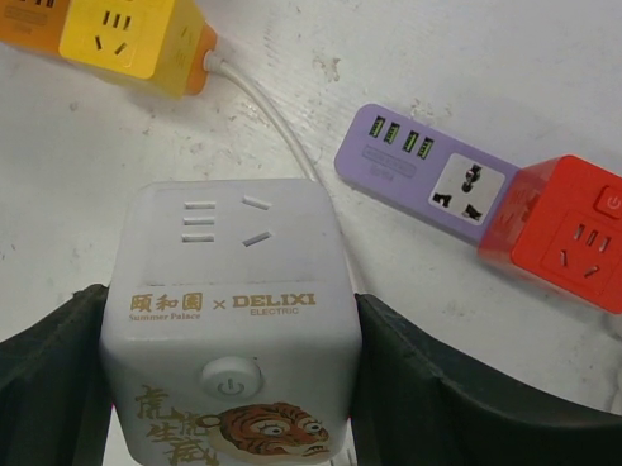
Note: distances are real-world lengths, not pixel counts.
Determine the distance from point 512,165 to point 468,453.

0.293 metres

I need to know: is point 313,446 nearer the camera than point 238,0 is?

yes

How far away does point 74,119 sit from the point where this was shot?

0.387 metres

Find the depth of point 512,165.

0.336 metres

